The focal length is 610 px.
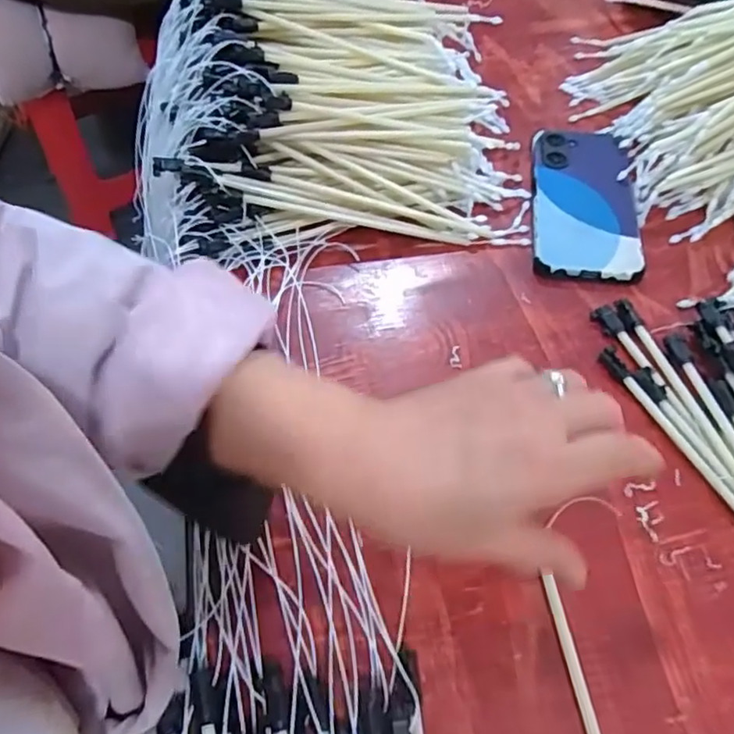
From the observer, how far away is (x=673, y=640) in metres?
0.327

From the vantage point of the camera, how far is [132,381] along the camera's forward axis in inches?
10.12

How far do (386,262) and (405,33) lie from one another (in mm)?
225

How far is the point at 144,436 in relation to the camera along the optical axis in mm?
265

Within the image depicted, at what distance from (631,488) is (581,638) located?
0.093 metres

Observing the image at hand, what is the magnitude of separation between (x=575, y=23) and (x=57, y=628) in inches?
28.92

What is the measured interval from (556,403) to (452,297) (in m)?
0.189

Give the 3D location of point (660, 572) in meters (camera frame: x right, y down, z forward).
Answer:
(0.159, 0.110, 0.344)

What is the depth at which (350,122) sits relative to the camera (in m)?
0.458

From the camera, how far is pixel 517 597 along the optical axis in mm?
337

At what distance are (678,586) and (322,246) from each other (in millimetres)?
323

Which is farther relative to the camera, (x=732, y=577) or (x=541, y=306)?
(x=541, y=306)

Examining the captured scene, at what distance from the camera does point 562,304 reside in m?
0.446

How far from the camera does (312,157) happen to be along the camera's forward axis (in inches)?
18.28

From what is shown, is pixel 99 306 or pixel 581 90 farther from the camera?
pixel 581 90

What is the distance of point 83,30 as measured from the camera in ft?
3.279

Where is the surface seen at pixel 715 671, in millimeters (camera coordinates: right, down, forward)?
(174, 151, 320)

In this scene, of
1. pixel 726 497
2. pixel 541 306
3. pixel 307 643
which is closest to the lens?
pixel 307 643

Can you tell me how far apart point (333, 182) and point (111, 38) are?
2.694 ft

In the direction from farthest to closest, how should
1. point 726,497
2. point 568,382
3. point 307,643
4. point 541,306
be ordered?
point 541,306, point 726,497, point 307,643, point 568,382

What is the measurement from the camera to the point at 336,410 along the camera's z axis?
261 millimetres

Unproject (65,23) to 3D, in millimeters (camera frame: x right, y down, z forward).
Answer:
(-518, -592, 996)

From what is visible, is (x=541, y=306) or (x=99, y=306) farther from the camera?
(x=541, y=306)
